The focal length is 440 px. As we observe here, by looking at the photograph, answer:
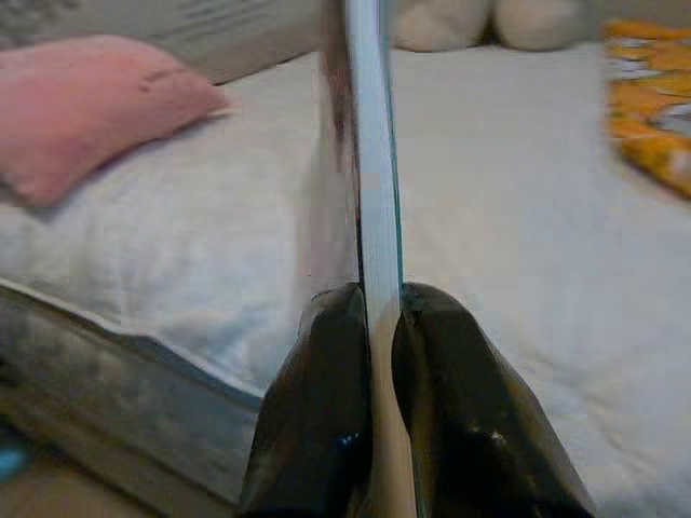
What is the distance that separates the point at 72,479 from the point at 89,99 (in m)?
0.754

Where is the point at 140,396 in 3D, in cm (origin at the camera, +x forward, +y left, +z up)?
(51.1, 23.9, -16.5)

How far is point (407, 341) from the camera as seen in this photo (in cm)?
7.9

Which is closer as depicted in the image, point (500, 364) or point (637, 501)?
point (500, 364)

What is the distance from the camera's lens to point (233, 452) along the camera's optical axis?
468mm

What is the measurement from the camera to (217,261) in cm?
46.3

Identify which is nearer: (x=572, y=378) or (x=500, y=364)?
(x=500, y=364)

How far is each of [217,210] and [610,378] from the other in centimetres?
43.3

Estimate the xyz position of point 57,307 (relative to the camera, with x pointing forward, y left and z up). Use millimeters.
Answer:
(516, 340, -61)

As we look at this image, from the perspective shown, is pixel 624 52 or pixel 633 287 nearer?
pixel 633 287

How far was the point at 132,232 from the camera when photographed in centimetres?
52.2

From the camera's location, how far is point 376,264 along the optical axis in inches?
3.54

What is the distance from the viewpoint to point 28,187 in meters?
0.552

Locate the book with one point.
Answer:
(367, 162)

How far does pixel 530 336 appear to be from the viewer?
345mm

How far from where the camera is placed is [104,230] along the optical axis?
53.5cm

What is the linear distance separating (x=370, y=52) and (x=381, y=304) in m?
0.058

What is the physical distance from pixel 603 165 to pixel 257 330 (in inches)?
18.76
